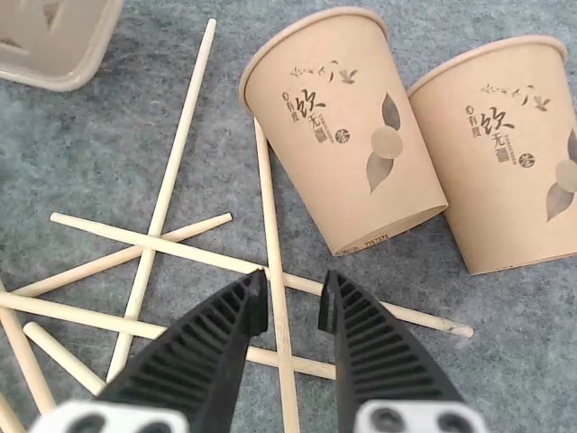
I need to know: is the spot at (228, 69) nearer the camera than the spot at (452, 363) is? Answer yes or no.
no
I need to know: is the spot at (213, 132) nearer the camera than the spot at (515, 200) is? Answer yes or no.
no
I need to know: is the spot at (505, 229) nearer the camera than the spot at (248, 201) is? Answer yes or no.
yes
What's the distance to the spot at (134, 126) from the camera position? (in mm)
219
